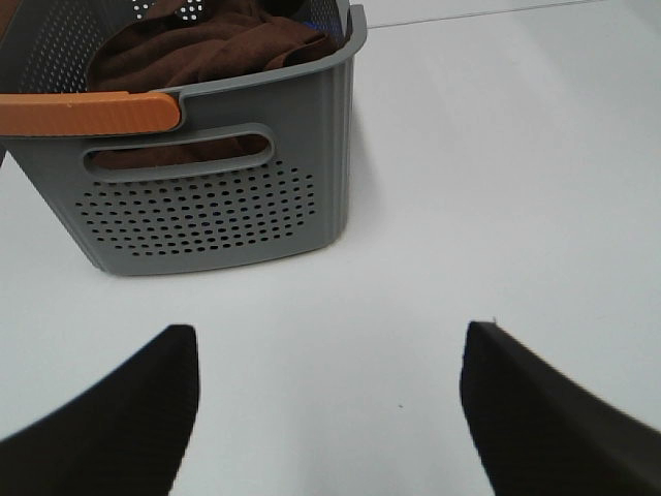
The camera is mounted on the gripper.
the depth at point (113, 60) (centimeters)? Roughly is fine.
45 centimeters.
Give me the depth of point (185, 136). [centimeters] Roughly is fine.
32 centimeters.
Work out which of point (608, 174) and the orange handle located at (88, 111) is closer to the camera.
The orange handle located at (88, 111).
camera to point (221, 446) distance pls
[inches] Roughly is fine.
14 inches.
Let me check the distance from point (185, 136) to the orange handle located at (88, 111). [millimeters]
55 millimeters.
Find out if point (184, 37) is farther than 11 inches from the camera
Yes.
